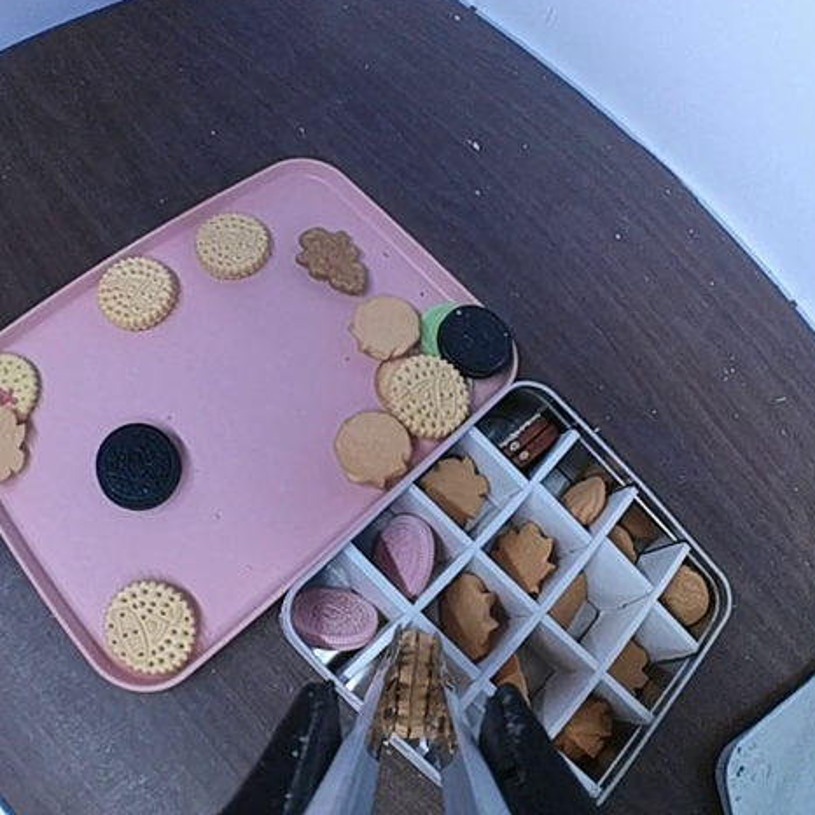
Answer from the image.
**Measuring x from the photo's centre, increasing to the left, is the pink tray seen at (254, 373)'s horizontal error positive or negative?**
Positive.

**Which half of the photo, right or left, would you crop off to get rid of the part of the pink tray seen at (254, 373)?**
Left.

